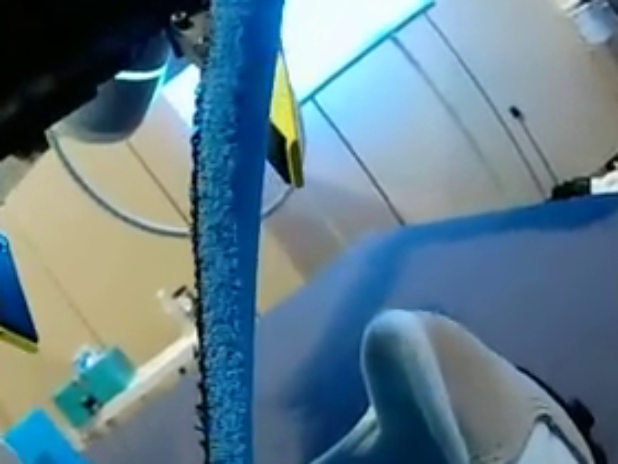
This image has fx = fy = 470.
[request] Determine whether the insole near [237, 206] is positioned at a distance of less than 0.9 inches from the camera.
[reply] No.
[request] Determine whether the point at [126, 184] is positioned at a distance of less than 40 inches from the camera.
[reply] No.
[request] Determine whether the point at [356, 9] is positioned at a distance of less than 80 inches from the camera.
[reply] Yes.
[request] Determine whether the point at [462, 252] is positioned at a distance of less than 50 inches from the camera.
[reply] Yes.
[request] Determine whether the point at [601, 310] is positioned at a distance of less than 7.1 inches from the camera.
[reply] No.
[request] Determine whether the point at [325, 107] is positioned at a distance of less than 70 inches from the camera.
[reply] No.
